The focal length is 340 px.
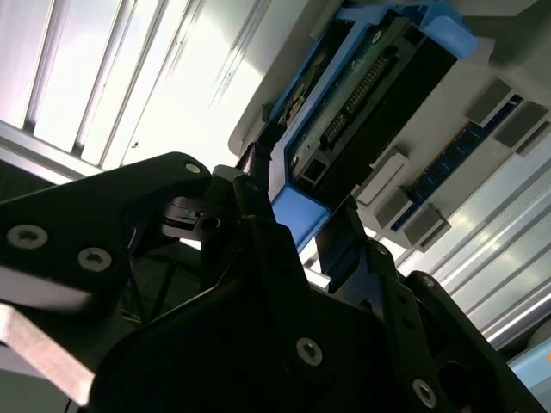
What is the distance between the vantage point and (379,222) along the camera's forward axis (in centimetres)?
30.4

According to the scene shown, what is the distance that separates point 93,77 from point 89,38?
0.028 metres

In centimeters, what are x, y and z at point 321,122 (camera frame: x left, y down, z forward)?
(-1.8, -3.2, 13.1)

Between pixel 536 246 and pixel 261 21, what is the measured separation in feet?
1.132

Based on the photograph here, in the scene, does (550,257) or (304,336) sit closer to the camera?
(304,336)

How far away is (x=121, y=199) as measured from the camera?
0.265 feet

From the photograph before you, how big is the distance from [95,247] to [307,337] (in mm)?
45

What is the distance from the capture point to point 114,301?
0.064m

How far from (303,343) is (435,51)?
98 mm

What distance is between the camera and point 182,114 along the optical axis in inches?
10.86

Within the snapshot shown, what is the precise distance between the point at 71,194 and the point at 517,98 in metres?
0.282

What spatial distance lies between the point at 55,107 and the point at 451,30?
0.942ft

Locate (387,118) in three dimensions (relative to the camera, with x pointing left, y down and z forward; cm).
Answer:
(-4.0, -3.0, 12.0)

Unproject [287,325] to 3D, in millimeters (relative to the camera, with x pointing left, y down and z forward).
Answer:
(-3, 24, 66)

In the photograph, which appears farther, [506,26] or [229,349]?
[506,26]

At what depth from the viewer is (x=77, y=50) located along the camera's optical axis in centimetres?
25.1

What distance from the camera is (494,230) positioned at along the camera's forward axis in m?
0.336

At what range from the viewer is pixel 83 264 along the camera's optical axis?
0.062m

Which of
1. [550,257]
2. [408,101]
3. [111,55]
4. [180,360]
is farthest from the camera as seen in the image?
[550,257]

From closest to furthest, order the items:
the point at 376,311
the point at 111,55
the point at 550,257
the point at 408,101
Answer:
1. the point at 376,311
2. the point at 408,101
3. the point at 111,55
4. the point at 550,257

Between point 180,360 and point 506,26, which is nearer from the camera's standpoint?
point 180,360

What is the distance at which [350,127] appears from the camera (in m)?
0.123

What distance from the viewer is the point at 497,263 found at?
35.8 centimetres
